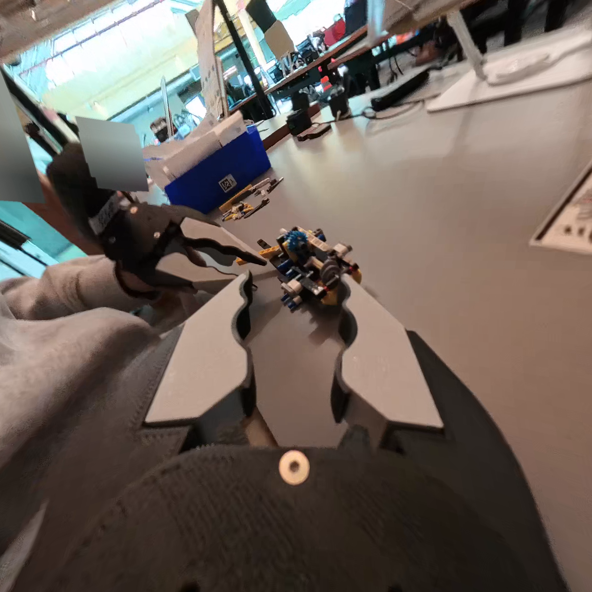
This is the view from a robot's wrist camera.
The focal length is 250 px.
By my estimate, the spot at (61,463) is seventeen centimetres from the camera.
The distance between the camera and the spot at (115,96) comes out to four hundred eighty-seven centimetres.
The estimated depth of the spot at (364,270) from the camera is twenty-five centimetres.
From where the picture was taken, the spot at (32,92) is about four hundred forty-three centimetres away.
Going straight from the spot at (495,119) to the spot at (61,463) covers fifty-seven centimetres.
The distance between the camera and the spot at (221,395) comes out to seven centimetres.
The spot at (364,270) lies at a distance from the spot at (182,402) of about twenty-one centimetres.
